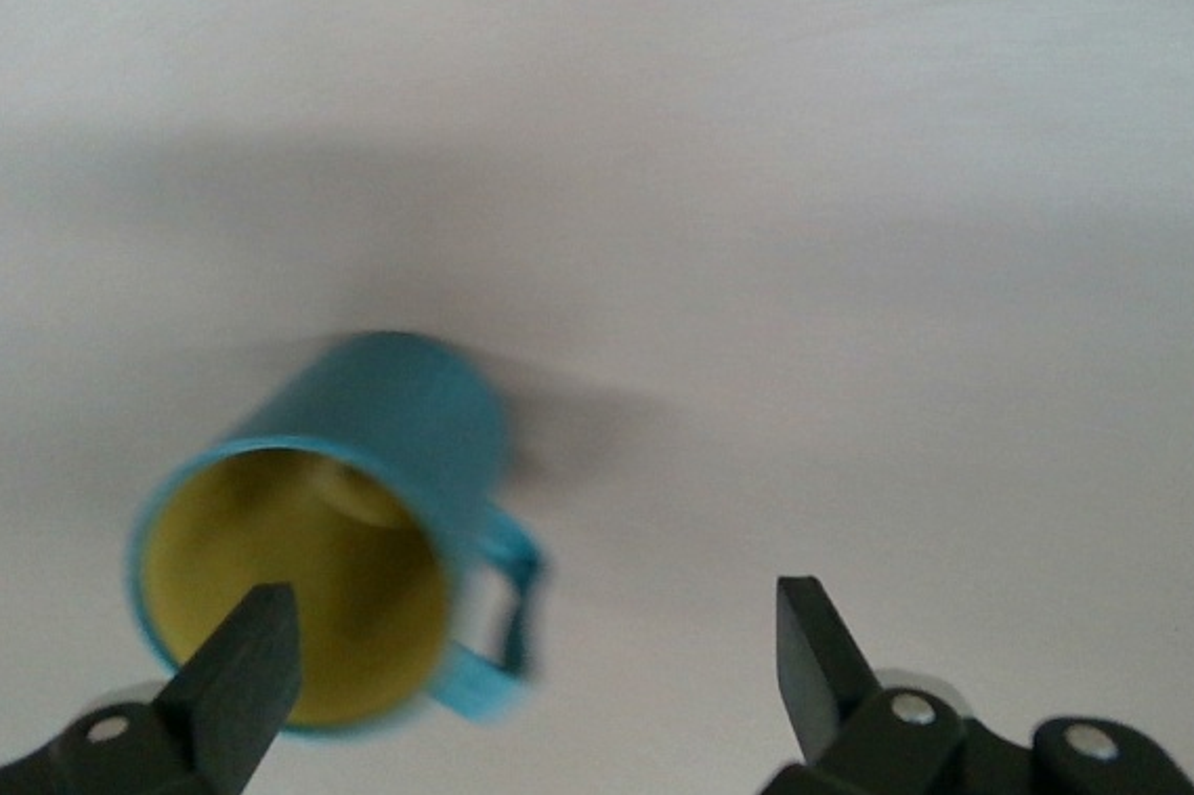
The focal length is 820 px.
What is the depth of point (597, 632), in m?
0.312
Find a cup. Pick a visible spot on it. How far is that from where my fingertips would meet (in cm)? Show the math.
Where the fingertips would meet: at (539, 594), depth ≈ 16.4 cm
Cup: at (347, 493), depth ≈ 28.5 cm
Forward = object depth − fingertip depth = 28.5 − 16.4 = 12.1 cm
Right of the fingertips ≈ -7.6 cm
Down from the fingertips ≈ 0.9 cm
Straight-line distance = √(forward² + right² + down²) = √(12.1² + (-7.6)² + 0.9²) = 14.3 cm
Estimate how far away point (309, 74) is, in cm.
26.4
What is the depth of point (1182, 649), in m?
0.305
